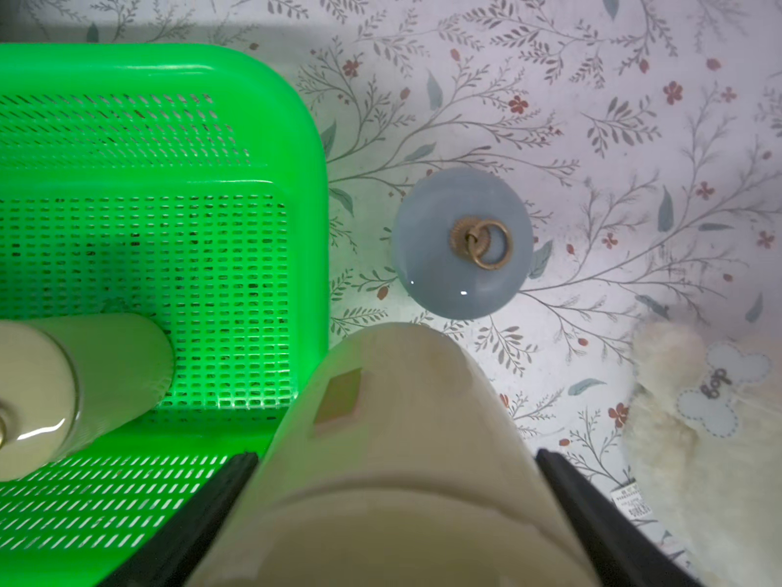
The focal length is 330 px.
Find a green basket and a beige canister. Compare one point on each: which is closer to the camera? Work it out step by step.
Green basket: at (127, 168), depth ≈ 25.2 cm
Beige canister: at (35, 386), depth ≈ 17.0 cm
Comparison: 17.0 < 25.2
Answer: beige canister
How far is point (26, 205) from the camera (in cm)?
26.4
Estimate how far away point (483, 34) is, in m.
0.269
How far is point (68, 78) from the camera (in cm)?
17.3
